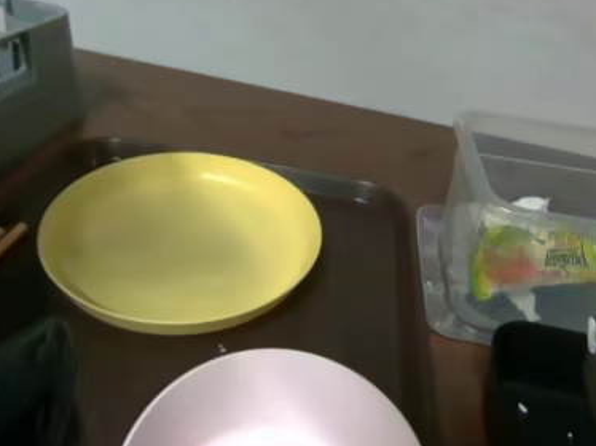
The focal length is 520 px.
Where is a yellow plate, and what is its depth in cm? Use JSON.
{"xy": [182, 231], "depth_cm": 37.2}
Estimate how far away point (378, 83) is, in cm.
60.3
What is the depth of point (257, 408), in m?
0.23
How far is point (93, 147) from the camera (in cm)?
44.6
